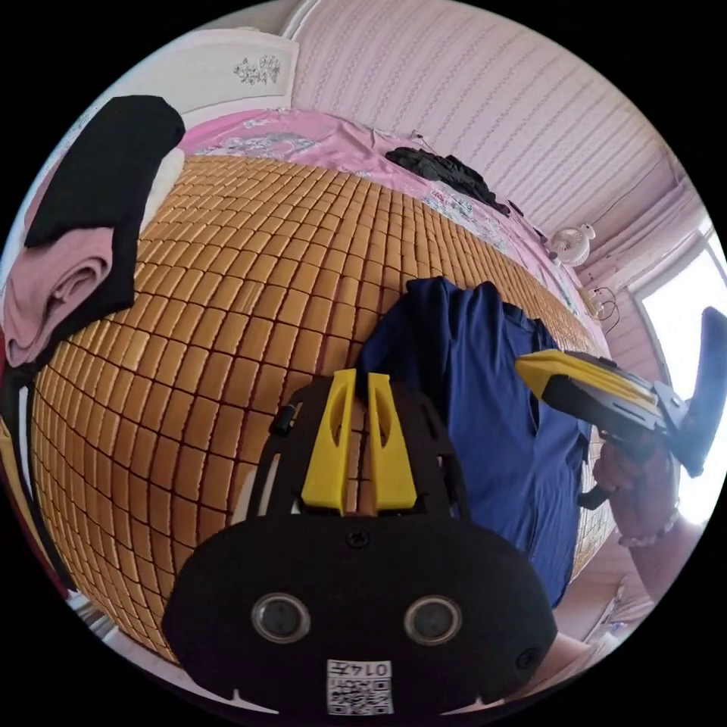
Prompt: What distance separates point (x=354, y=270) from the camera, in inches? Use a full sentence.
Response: Seen from the camera, point (x=354, y=270) lies at a depth of 10.6 in.

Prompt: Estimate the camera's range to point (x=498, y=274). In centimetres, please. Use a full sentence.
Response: In camera coordinates, point (x=498, y=274) has a depth of 44.6 cm.

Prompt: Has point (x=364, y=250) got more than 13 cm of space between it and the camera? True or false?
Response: True.

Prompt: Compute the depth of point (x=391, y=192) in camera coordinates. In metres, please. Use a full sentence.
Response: Along the camera's viewing axis, point (x=391, y=192) is 0.411 m out.

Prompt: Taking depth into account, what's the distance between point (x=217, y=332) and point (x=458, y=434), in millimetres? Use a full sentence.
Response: A straight line from point (x=217, y=332) to point (x=458, y=434) would be 291 mm long.

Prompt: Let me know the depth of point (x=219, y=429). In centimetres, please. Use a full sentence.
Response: The z-distance from the camera to point (x=219, y=429) is 16.0 cm.

